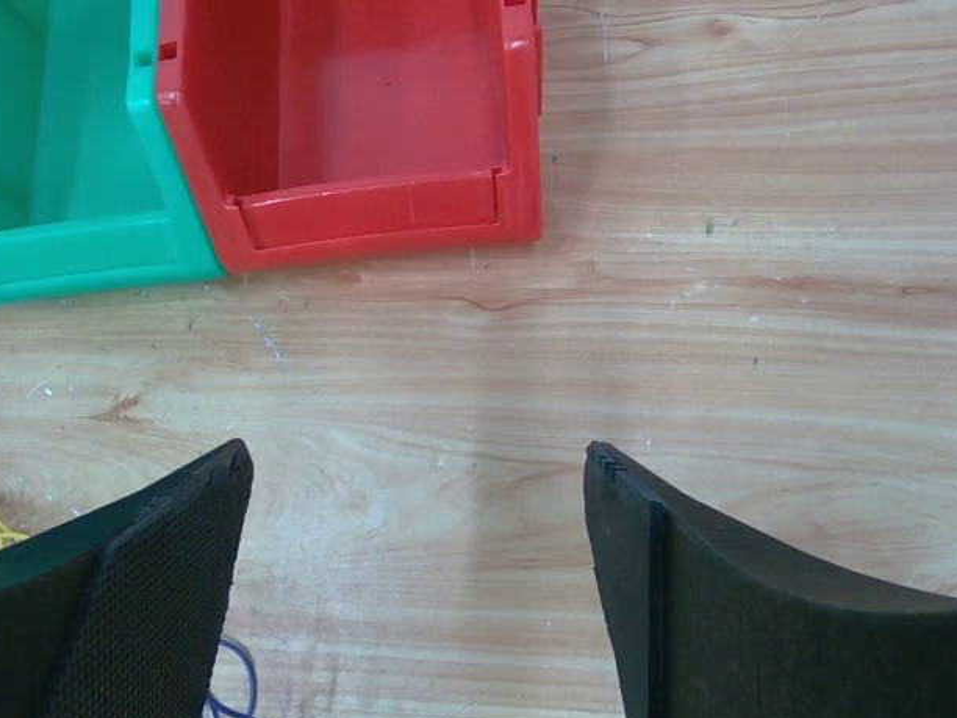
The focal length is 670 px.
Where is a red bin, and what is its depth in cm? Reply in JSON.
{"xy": [352, 105], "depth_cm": 29.3}
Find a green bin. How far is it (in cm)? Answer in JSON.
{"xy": [7, 155], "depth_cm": 29.7}
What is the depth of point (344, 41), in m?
0.30
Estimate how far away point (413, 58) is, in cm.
29.4
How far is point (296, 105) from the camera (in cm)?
29.7
